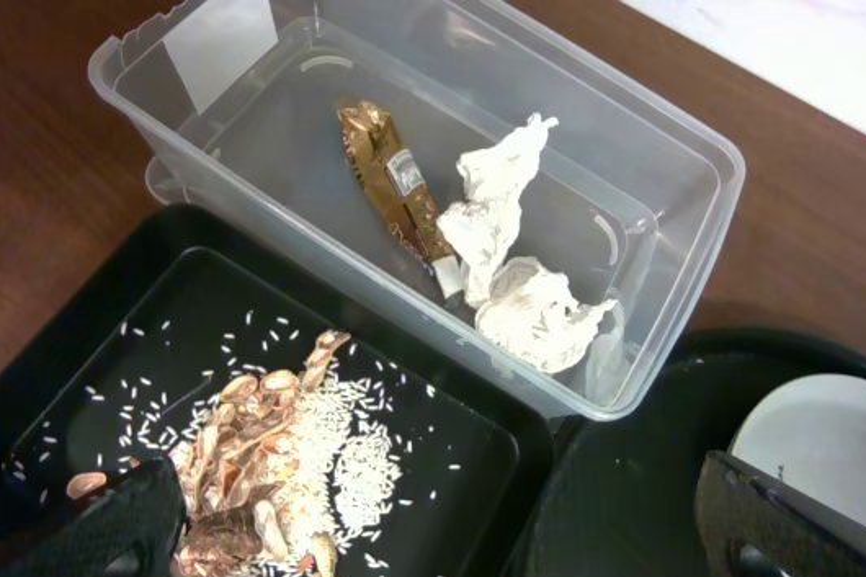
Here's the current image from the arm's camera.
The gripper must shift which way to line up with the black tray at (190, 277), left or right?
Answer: Left, no doubt.
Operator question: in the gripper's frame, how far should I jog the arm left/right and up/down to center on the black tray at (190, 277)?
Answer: Go 15.9cm left and 6.4cm down.
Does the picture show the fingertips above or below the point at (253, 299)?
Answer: The fingertips appear below the point at (253, 299) in the picture.
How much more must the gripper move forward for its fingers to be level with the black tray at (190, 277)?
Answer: Something like 23.3cm.
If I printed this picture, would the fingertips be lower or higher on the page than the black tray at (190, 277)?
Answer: In the picture, the fingertips appear lower than the black tray at (190, 277).
